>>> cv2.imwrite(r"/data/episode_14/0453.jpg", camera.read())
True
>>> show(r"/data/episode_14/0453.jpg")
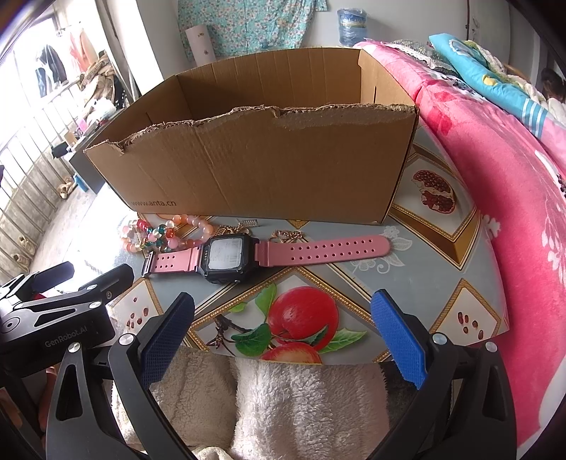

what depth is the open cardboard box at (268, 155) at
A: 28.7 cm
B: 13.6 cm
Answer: B
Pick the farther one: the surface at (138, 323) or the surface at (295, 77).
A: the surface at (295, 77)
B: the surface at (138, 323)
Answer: A
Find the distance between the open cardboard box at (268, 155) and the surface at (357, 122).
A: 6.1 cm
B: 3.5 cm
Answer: A
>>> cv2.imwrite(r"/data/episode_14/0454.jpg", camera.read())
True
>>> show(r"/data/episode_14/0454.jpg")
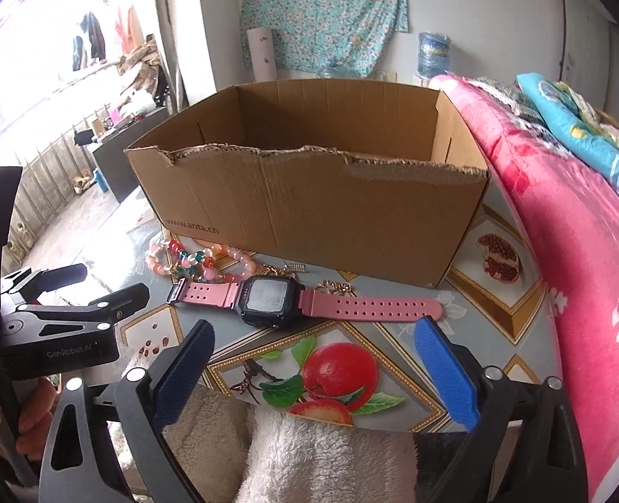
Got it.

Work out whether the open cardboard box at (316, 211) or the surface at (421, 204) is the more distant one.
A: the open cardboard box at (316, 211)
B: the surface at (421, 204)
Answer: A
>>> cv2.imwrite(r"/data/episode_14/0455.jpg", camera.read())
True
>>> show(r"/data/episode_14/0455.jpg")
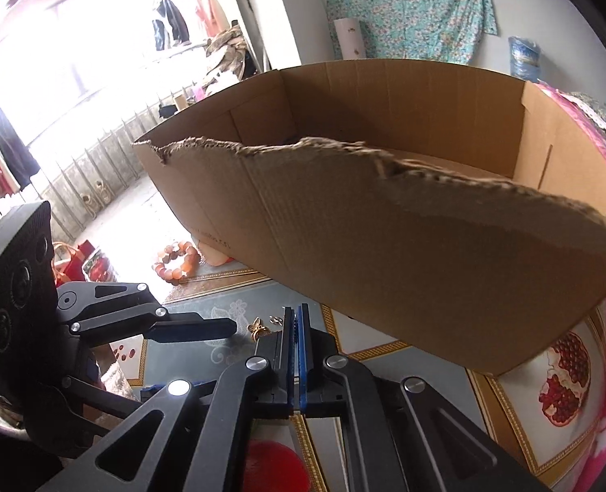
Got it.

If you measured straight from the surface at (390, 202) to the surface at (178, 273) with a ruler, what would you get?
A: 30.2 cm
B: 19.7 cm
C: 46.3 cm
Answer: B
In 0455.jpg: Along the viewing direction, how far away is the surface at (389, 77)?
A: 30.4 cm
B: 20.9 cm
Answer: B
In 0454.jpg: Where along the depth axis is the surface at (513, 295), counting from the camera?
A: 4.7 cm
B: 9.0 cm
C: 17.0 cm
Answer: C
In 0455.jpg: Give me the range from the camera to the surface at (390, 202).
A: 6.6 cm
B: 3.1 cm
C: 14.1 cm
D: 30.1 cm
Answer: A
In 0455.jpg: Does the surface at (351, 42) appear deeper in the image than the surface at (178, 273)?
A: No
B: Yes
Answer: B
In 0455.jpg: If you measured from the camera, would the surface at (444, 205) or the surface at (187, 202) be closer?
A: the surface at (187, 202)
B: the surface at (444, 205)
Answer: B
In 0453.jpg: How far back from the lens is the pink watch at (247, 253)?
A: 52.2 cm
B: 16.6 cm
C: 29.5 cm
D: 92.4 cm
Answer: B
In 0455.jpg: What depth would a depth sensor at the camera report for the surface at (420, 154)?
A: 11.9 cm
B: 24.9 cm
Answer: B
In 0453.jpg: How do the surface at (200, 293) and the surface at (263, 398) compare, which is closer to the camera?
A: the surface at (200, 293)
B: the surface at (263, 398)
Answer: B
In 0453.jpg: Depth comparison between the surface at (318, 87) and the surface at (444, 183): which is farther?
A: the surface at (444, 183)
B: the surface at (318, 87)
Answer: B
